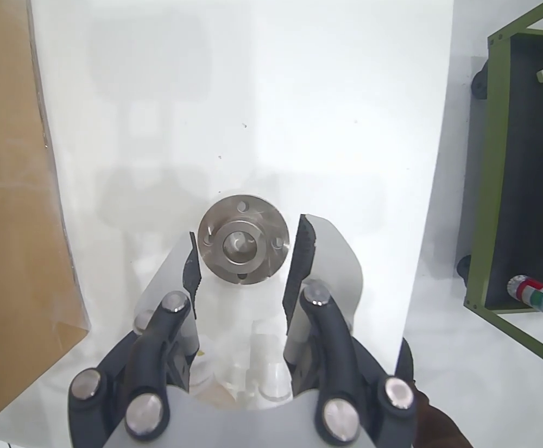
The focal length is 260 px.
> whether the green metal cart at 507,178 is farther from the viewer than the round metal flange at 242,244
yes
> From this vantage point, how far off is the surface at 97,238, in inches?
6.4
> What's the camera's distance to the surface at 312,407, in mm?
59
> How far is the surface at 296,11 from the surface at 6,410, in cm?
38.3
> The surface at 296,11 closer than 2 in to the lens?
no
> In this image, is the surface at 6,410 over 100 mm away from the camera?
yes
